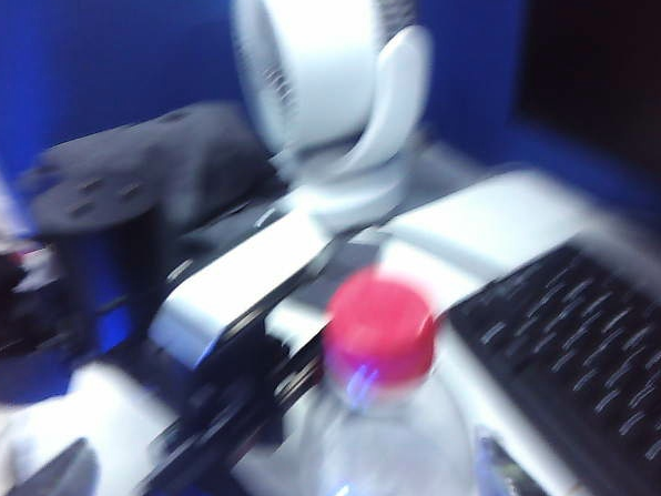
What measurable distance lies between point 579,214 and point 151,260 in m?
0.457

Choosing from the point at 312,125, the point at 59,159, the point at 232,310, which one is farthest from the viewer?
the point at 312,125

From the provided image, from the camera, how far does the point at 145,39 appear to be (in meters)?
0.603

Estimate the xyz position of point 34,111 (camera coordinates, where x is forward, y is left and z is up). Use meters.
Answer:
(0.588, 0.342, 0.158)

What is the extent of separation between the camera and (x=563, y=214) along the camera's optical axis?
538 mm

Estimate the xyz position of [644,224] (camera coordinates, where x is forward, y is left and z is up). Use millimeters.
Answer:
(506, -315, 23)

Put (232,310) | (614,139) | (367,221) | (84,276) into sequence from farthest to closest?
(367,221)
(614,139)
(84,276)
(232,310)

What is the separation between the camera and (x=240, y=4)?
1.807ft

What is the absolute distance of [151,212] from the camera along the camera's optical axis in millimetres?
240

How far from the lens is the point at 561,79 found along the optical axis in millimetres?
365

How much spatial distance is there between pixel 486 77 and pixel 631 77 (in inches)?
13.42

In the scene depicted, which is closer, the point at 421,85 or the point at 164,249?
the point at 164,249

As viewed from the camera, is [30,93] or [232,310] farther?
[30,93]

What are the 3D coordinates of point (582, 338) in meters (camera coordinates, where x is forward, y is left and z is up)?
(0.367, -0.183, -0.066)

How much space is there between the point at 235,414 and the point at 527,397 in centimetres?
22.2

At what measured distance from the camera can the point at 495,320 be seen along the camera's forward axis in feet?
1.306

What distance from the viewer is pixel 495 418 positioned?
0.359m

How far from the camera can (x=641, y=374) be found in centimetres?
33.8

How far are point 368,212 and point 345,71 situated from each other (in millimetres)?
171

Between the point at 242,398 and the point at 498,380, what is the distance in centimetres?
22.0

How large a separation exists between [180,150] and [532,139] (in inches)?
16.01

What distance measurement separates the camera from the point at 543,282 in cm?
41.5

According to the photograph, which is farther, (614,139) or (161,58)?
(161,58)
